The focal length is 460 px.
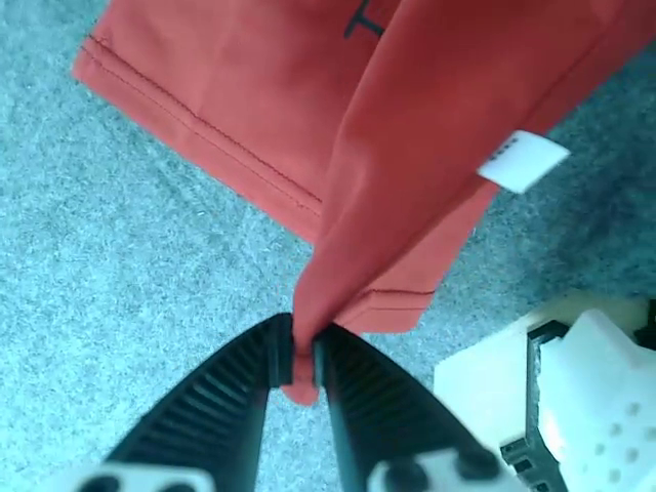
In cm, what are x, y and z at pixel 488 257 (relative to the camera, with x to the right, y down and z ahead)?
(7.3, 0.5, 20.8)

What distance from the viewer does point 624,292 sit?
19.8 centimetres

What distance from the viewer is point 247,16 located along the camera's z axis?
0.603ft

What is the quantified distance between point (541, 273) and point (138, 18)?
20.4 centimetres

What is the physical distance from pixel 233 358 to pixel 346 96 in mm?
115

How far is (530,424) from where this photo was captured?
0.239 meters

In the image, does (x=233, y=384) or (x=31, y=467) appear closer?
(x=233, y=384)

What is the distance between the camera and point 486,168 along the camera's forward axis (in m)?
0.149

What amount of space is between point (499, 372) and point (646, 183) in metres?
0.108

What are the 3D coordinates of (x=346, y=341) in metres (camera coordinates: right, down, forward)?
(0.005, 0.025, 0.122)

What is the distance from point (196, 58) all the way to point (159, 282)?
0.367ft

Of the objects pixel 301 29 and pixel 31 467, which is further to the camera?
pixel 31 467

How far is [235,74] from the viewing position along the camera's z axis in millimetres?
187

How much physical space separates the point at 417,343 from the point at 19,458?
0.881ft

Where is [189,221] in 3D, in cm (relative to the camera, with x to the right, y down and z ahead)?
(-6.7, -1.3, 22.7)

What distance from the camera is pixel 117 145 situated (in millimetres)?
219

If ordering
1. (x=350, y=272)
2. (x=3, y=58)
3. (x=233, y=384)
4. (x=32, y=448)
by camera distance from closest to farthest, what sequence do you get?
(x=233, y=384) → (x=350, y=272) → (x=3, y=58) → (x=32, y=448)

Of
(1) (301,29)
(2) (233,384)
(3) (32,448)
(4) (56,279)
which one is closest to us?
(2) (233,384)

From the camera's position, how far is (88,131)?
218mm

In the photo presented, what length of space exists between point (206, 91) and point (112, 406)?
7.54 inches

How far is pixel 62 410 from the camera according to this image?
0.914ft

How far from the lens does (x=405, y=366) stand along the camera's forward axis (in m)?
0.232

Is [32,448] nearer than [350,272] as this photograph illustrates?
No
